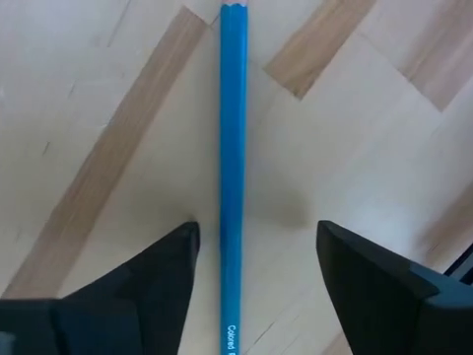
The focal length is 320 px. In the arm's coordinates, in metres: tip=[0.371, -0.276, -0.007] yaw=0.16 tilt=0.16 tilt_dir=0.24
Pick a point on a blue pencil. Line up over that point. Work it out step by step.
Blue pencil: at (231, 157)
Where the gripper would land: (253, 236)
Gap right in the picture ≈ -0.009 m
Gap up in the picture ≈ 0.029 m
Picture right, in the arm's axes = (cos(yaw), sin(yaw)) = (cos(0.16), sin(0.16)) = (0.987, 0.159)
Picture up, in the arm's axes = (-sin(yaw), cos(yaw)) = (-0.159, 0.987)
Move = gap right × picture right + gap up × picture up = -0.009 × (0.987, 0.159) + 0.029 × (-0.159, 0.987) = (-0.013, 0.027) m
Target = tip + move = (0.371, -0.276) + (-0.013, 0.027) = (0.358, -0.249) m
Distance to move = √((-0.013)² + 0.027²) = 0.030 m
Already lined up (within 0.02 m)? 0.030 ≥ 0.02, so no
